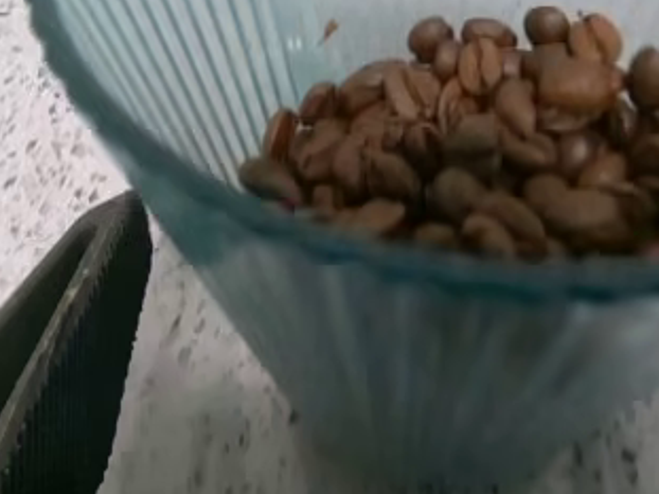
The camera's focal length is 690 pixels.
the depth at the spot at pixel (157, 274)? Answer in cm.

Approx. 16.8 cm.

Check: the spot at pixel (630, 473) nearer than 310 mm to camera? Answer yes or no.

Yes.

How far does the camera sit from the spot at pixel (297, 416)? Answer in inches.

Approx. 5.7 in.

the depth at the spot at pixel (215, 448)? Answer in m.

Approx. 0.146 m.

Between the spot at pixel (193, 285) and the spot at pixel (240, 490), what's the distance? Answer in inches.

Approx. 2.0 in.

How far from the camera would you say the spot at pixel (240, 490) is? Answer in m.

Approx. 0.141 m.

